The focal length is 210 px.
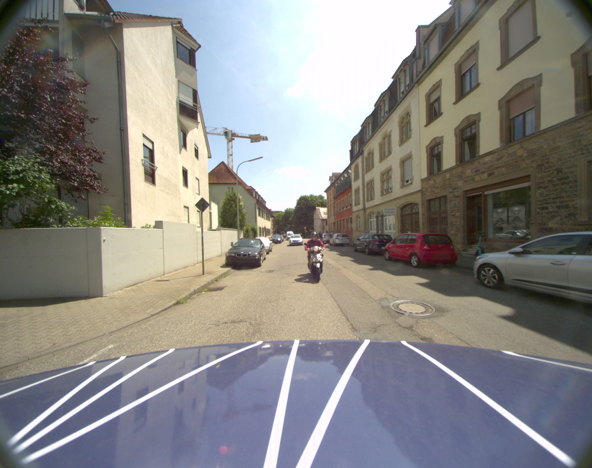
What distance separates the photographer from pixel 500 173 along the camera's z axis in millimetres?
8819

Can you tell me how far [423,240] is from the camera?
27.6 feet

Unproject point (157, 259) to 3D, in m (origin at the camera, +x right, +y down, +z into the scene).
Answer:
(-4.94, 0.81, 7.37)

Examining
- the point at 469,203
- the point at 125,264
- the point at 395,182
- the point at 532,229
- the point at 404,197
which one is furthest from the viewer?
the point at 395,182

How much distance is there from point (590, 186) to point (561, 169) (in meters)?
0.92

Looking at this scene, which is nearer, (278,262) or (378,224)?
(278,262)

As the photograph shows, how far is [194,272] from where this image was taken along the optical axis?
29.4 feet

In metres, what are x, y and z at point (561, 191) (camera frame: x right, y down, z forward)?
(8.74, -1.49, 6.87)

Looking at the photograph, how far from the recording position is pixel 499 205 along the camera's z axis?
38.0 ft

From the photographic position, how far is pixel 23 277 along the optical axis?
479 centimetres

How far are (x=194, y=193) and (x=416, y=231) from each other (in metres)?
17.1

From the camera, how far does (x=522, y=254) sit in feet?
15.3

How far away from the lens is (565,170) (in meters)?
6.75

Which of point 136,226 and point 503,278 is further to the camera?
point 136,226

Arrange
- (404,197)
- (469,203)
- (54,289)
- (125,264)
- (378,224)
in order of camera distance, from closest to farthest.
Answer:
(54,289), (125,264), (469,203), (404,197), (378,224)

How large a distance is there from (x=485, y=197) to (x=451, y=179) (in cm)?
216

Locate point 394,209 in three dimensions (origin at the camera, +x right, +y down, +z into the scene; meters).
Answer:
(8.12, -2.23, 17.35)

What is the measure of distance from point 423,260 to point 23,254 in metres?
11.8

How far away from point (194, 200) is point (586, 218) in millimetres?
19691

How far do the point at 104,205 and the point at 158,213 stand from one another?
253 centimetres

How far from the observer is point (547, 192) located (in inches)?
285

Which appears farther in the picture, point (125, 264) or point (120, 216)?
point (120, 216)

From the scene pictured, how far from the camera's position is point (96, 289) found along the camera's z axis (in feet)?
16.4
